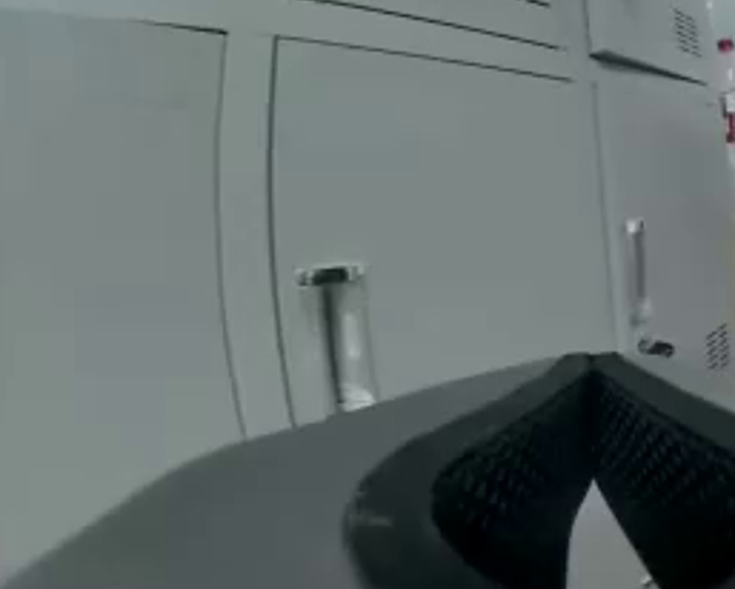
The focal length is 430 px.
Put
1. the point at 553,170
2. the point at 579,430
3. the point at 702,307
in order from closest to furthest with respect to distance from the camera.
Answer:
the point at 579,430 → the point at 553,170 → the point at 702,307

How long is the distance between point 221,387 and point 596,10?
1.494 ft

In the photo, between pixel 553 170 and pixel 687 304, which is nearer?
pixel 553 170

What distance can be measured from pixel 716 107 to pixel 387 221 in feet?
1.654

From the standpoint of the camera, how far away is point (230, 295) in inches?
11.28

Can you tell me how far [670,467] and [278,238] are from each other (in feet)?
0.829

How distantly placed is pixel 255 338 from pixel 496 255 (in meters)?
0.180

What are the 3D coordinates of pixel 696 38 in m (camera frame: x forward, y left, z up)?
(0.393, -0.422, 0.335)

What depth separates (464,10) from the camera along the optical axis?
11.75 inches

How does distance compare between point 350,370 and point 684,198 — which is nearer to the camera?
point 350,370

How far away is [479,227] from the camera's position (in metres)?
0.331

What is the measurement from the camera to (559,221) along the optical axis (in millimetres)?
353

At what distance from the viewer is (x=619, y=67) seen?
355mm

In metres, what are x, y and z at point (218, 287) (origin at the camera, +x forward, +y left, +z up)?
(0.284, 0.088, 0.002)

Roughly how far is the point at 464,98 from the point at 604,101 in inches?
6.56

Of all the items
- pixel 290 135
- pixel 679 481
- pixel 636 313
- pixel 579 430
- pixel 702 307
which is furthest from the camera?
pixel 702 307

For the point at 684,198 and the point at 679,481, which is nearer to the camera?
the point at 679,481

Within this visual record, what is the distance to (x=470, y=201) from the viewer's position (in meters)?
0.326

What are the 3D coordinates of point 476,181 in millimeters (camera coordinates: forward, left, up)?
(324, -79, 85)

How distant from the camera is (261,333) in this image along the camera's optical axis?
0.295 meters

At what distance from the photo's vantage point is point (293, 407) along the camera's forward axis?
30.7cm

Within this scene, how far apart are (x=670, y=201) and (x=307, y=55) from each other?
0.408 metres

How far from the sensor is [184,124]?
0.861 feet
